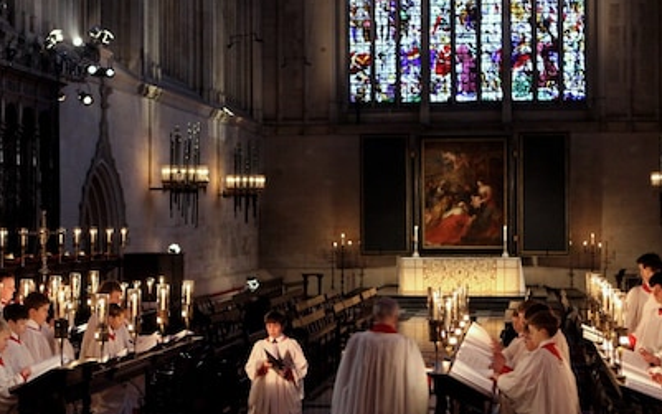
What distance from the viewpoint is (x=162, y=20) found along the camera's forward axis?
95.1ft

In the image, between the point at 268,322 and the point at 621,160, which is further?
the point at 621,160

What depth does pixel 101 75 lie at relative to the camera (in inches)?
839

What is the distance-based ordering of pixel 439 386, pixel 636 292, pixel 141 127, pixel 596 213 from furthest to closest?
pixel 596 213 > pixel 141 127 > pixel 636 292 > pixel 439 386

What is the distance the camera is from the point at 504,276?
102 feet

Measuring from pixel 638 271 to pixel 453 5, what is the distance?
940cm

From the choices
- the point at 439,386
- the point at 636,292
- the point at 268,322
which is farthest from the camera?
the point at 636,292

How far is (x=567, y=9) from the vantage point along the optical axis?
118ft

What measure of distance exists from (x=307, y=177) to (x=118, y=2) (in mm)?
12271

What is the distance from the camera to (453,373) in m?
8.22

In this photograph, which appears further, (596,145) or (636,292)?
(596,145)

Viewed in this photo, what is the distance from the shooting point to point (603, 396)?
40.8ft

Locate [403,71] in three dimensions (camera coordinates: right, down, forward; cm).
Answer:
(216, -403, 3649)

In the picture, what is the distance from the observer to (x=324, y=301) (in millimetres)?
23734

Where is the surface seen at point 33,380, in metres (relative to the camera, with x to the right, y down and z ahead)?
(-2.10, 1.22, 8.59)

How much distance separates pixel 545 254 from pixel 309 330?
59.4 feet

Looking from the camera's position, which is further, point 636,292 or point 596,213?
point 596,213

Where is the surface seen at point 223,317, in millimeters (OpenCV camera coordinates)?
(-1762, 1816, 20047)

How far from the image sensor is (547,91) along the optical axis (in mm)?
35939

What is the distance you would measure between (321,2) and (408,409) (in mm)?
28304

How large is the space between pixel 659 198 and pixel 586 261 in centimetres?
269

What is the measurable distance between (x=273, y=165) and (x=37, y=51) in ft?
54.6

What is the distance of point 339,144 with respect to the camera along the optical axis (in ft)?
119
